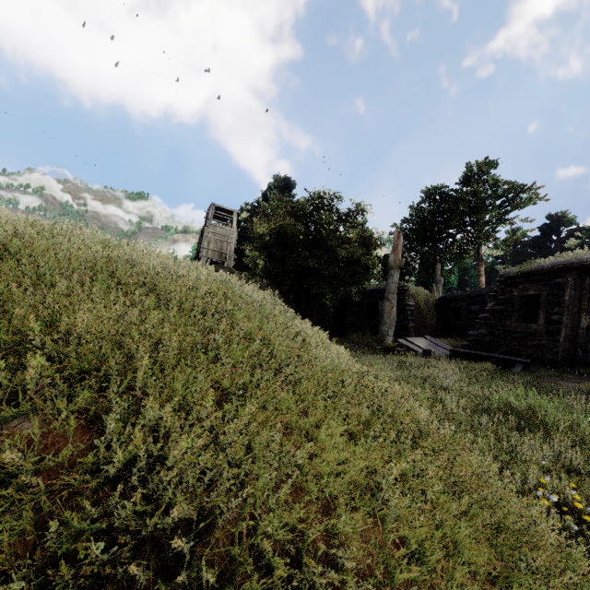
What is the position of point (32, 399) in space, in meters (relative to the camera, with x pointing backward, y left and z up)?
(-1.20, 1.07, -0.43)

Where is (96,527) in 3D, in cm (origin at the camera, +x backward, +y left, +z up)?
(-90, 60, -71)

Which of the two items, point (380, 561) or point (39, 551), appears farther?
point (380, 561)

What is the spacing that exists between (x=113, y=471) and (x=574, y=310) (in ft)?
33.0

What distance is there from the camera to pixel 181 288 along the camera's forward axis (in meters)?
2.25

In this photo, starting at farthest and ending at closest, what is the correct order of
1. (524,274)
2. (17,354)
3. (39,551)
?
(524,274) → (17,354) → (39,551)

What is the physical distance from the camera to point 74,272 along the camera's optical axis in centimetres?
201

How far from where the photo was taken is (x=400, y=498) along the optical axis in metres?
1.30

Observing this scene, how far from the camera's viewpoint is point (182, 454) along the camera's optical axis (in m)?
1.07

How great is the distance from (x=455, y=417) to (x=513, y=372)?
3981 mm

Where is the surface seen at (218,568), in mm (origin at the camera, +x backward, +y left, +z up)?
(-992, 256, -919)

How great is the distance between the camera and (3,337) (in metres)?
1.20

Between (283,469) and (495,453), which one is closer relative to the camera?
(283,469)

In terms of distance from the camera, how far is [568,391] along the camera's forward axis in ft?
16.7

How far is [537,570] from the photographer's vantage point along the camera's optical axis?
1452 mm

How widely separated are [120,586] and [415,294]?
52.6 feet

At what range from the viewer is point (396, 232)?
11.8 metres

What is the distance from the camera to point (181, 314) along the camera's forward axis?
190cm

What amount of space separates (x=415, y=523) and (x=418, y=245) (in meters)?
30.2

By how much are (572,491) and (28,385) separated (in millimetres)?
3861

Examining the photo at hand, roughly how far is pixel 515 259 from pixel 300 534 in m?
49.0

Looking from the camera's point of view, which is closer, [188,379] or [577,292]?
[188,379]

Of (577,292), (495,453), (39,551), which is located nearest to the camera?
(39,551)
